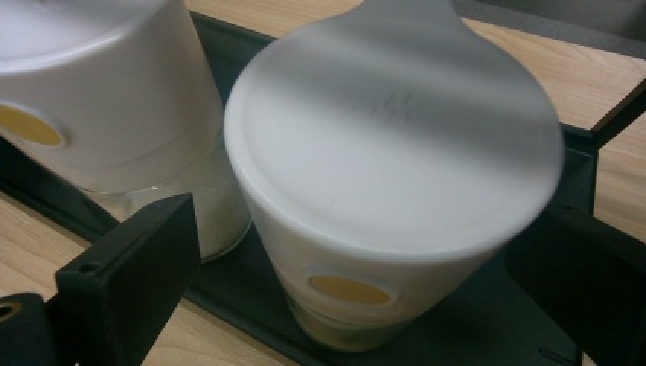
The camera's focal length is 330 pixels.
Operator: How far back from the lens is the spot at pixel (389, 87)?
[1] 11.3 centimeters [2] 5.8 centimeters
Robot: 2
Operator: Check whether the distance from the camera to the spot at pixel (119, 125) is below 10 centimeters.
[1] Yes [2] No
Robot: 1
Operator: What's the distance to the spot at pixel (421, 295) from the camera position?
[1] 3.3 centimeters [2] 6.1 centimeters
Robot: 2
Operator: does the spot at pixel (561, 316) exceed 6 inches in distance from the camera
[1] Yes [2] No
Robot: 2
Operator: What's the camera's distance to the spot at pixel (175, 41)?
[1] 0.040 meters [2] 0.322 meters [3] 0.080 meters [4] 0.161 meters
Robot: 3
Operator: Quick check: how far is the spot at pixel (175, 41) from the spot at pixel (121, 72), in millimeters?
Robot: 16 millimeters
